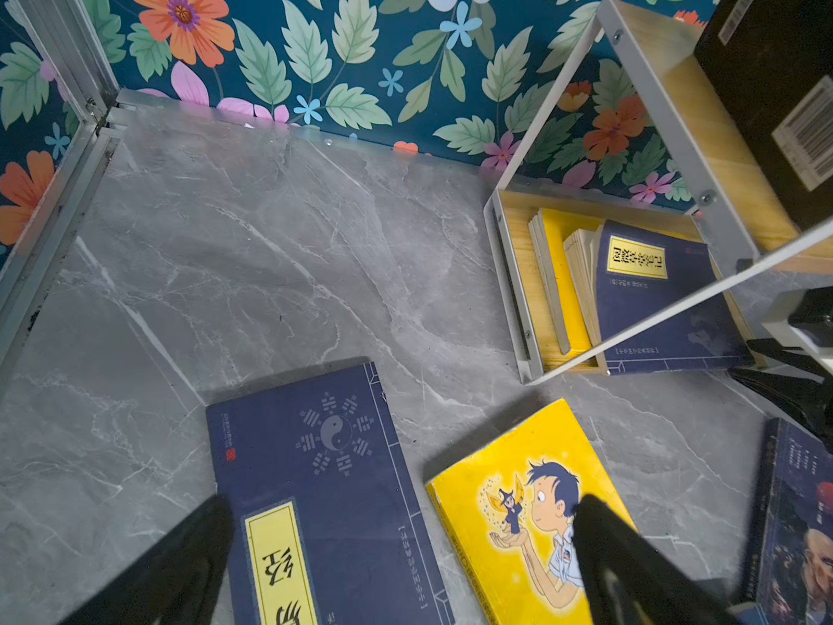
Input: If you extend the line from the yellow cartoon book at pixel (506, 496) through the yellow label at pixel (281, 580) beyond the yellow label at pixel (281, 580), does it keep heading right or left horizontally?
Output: left
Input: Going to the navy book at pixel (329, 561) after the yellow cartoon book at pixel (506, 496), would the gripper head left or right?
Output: left
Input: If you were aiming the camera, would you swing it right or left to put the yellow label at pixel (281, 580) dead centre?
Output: left
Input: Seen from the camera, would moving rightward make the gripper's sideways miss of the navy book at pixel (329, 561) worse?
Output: yes
